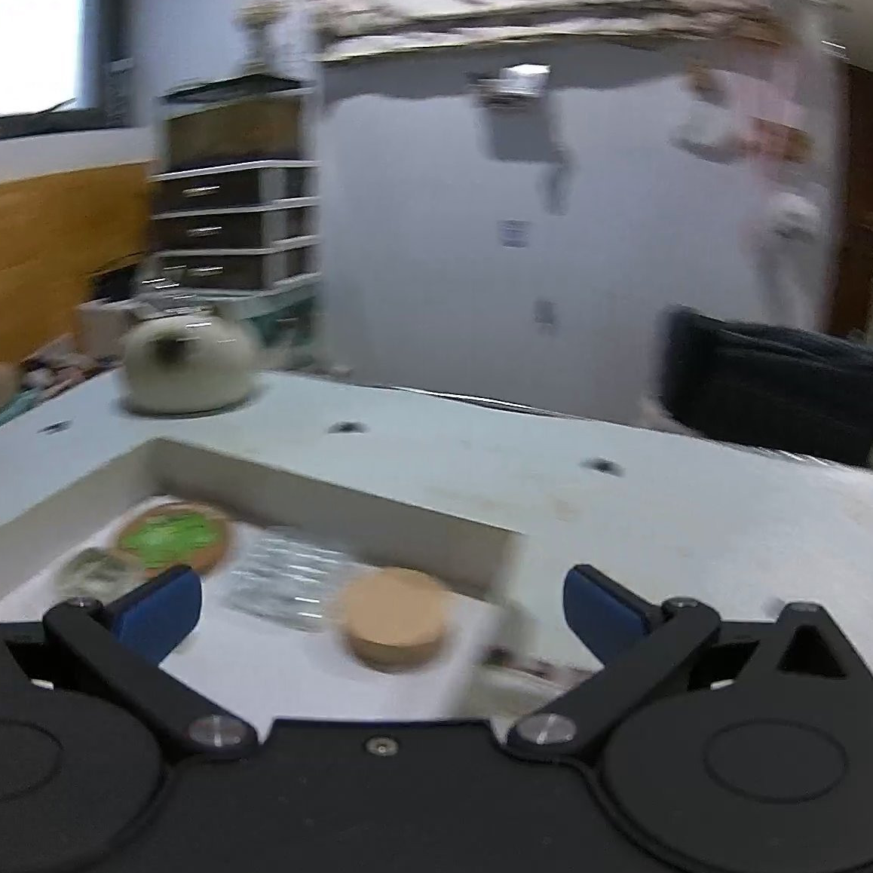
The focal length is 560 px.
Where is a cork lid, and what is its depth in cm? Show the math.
Location: (394, 617)
Endpoints: (336, 619), (451, 619)
Size in the image = 451 - 336 = 115 px
Actual size ≈ 6.7 cm
Distance from the camera = focal length * actual size / size in the image = 560 * 6.7 / 115 = 32.6 cm
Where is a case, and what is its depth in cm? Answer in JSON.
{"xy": [292, 579], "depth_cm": 35.2}
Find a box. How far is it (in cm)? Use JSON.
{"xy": [368, 510], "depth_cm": 37.8}
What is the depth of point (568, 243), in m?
1.08
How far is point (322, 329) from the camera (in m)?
1.41
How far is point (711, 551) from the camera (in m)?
0.38
